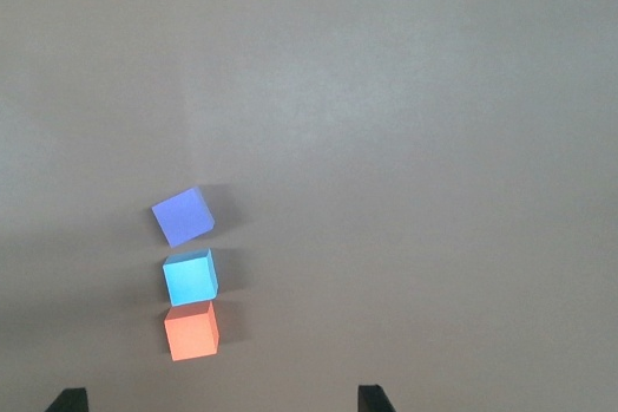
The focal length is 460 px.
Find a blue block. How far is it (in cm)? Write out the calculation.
Position in the image: (184, 216)
Endpoints: (162, 227), (206, 206)
Apparent span = √((206 - 162)² + (227 - 206)²) = 49 px
Actual span ≈ 6.5 cm
Depth = focal length × actual span / apparent span = 460 × 6.5 / 49 = 61.0 cm
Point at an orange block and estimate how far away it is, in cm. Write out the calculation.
Position in the image: (189, 325)
Endpoints: (186, 304), (197, 356)
Apparent span = √((197 - 186)² + (356 - 304)²) = 53 px
Actual span ≈ 7.5 cm
Depth = focal length × actual span / apparent span = 460 × 7.5 / 53 = 65.1 cm
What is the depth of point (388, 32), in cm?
61.5
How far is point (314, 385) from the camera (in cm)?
71.0
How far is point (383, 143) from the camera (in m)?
0.64
